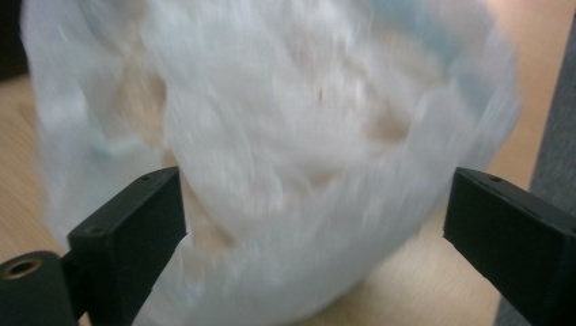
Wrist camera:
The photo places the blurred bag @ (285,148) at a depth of 0.167 metres.
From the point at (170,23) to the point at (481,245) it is 0.224 metres.
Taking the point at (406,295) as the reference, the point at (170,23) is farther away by 0.073 metres.
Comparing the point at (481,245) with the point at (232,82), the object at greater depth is the point at (232,82).
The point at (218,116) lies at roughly 0.176 metres from the camera.
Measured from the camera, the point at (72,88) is 0.182 metres away.
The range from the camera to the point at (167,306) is 0.116 metres.
